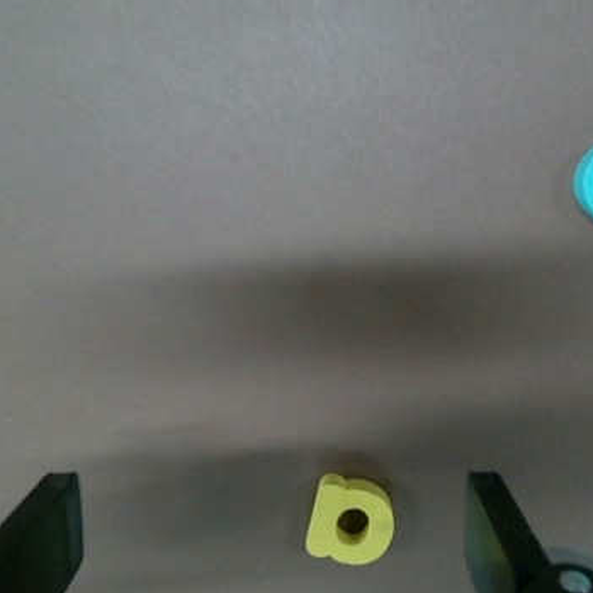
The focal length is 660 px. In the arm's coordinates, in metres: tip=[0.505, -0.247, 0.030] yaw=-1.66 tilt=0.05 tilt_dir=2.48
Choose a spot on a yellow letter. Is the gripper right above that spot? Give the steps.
Yellow letter: at (350, 529)
Going straight down, the gripper lands at: (285, 426)
Offset right in the picture ≈ 0.020 m
Offset up in the picture ≈ -0.033 m
Picture right, in the arm's axes = (cos(yaw), sin(yaw)) = (cos(-1.66), sin(-1.66)) = (-0.089, -0.996)
Picture up, in the arm's axes = (-sin(yaw), cos(yaw)) = (0.996, -0.089)
Move = offset right × picture right + offset up × picture up = 0.020 × (-0.089, -0.996) + (-0.033) × (0.996, -0.089) = (-0.035, -0.017) m
Target = tip + move = (0.505, -0.247) + (-0.035, -0.017) = (0.470, -0.264) m
Distance to move = √((-0.035)² + (-0.017)²) = 0.039 m
Lined up (within 0.02 m)? 0.039 ≥ 0.02, so no
